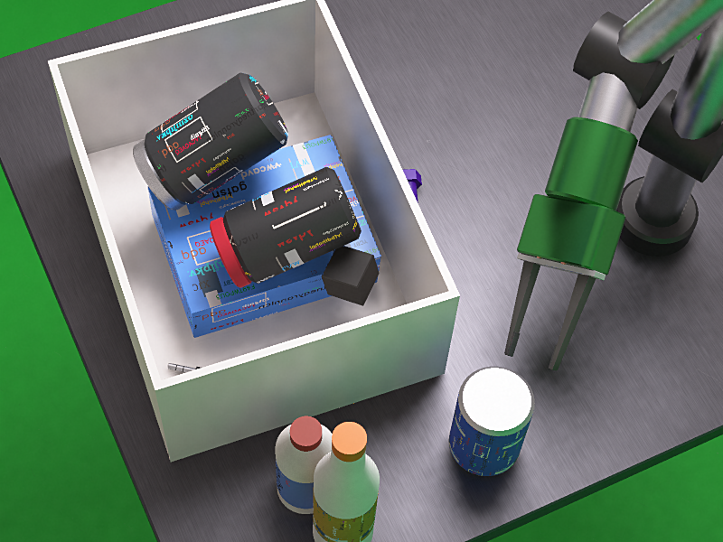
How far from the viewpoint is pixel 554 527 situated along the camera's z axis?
239.0 centimetres

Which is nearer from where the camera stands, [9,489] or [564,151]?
[564,151]

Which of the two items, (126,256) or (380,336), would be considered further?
(126,256)

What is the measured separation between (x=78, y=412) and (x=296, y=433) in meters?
1.258

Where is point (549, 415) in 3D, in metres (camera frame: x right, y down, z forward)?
(0.195, 0.151, 1.461)

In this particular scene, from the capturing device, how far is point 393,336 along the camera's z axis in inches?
53.49

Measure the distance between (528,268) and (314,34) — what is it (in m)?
0.379

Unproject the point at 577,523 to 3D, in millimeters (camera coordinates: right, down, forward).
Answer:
(370, 431, 2395)

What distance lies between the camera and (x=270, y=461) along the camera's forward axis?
1425 millimetres

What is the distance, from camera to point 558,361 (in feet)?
4.420

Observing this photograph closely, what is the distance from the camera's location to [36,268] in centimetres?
260.8

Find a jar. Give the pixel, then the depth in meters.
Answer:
[285,228], 1.379 meters

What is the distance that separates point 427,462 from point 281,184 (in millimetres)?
335

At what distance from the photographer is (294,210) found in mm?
1379

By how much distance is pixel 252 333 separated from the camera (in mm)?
1494

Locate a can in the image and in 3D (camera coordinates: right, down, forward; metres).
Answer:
(491, 420), at (0.124, 0.142, 1.336)

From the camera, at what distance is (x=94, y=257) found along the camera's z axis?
1.537 metres

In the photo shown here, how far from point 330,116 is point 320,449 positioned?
0.462m

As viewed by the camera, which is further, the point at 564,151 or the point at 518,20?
the point at 518,20
